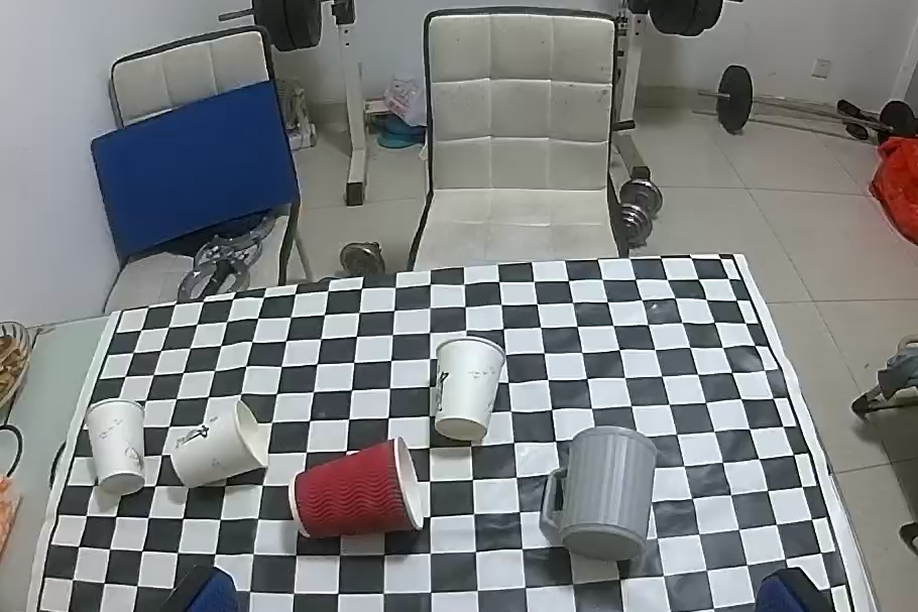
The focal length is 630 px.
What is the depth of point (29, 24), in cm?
77.1
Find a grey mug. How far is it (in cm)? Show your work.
Location: (598, 499)
Edge pixels: (590, 556), (606, 425)
Apparent size = sqrt((606 - 590)**2 + (556 - 425)**2) = 132 px
Actual size ~ 11.9 cm
Distance from the camera = focal length * actual size / apparent size = 630 * 11.9 / 132 = 56.8 cm
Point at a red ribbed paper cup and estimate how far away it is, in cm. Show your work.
Location: (368, 490)
Edge pixels: (342, 456), (368, 534)
Apparent size = sqrt((368 - 342)**2 + (534 - 456)**2) = 82 px
Actual size ~ 7.3 cm
Distance from the camera = focal length * actual size / apparent size = 630 * 7.3 / 82 = 56.1 cm
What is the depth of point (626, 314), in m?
0.754
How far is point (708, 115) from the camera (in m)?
2.454
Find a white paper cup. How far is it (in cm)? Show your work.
Location: (469, 362)
Edge pixels: (450, 437), (475, 337)
Apparent size = sqrt((475 - 450)**2 + (437 - 337)**2) = 103 px
Actual size ~ 10.5 cm
Distance from the camera = focal length * actual size / apparent size = 630 * 10.5 / 103 = 64.2 cm
